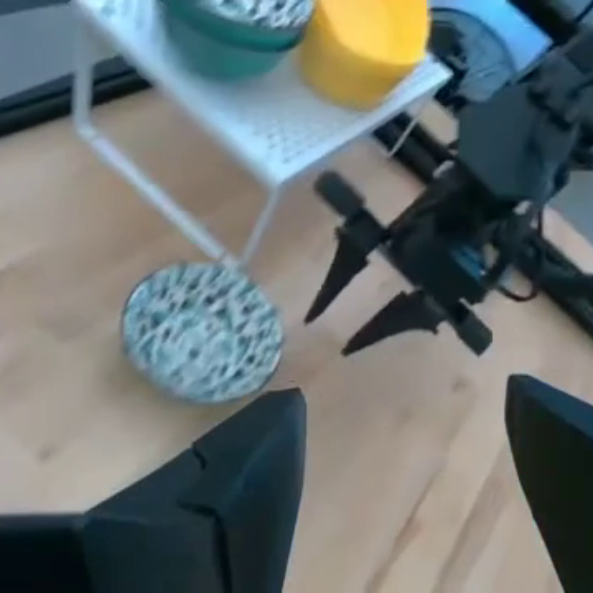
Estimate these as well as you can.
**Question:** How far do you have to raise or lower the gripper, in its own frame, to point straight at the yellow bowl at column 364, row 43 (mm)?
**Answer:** It's 105 millimeters up in the gripper's frame.

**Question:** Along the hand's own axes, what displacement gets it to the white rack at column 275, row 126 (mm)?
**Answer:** Shift 72 millimeters left, 42 millimeters up and 352 millimeters forward.

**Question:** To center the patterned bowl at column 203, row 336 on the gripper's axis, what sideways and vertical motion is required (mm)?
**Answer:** It's 124 millimeters left and 107 millimeters down.

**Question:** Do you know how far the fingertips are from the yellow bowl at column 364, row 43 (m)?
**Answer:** roughly 0.392 meters

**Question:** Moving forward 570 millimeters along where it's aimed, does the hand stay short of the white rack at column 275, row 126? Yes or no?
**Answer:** No

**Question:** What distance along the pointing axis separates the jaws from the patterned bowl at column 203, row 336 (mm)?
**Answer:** Around 273 millimeters forward.

